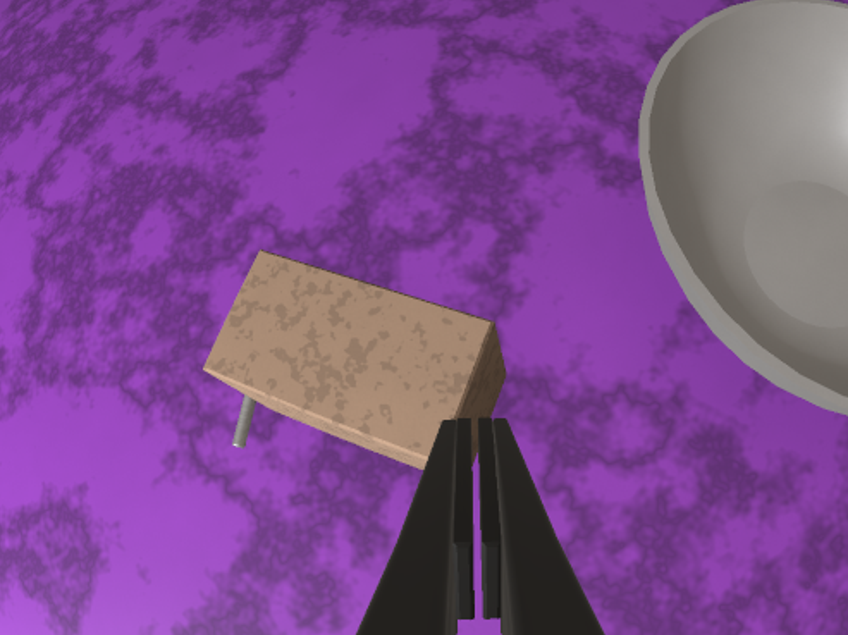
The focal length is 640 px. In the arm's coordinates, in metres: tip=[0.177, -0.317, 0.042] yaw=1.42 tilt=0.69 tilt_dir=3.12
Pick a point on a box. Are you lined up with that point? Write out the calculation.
Box: at (356, 358)
Where the gripper would land, going straight down: (510, 500)
Offset right in the image ≈ -0.038 m
Offset up in the image ≈ 0.035 m
Image right, in the arm's axes = (cos(yaw), sin(yaw)) = (cos(1.42), sin(1.42)) = (0.150, 0.989)
Image up, in the arm's axes = (-sin(yaw), cos(yaw)) = (-0.989, 0.150)
Move = offset right * image right + offset up * image up = -0.038 * (0.150, 0.989) + 0.035 * (-0.989, 0.150) = (-0.040, -0.032) m
New position = tip + move = (0.177, -0.317) + (-0.040, -0.032) = (0.137, -0.349) m
Length of the move = sqrt((-0.040)^2 + (-0.032)^2) = 0.051 m
Lined up (within 0.02 m)? 0.051 >= 0.02, so no
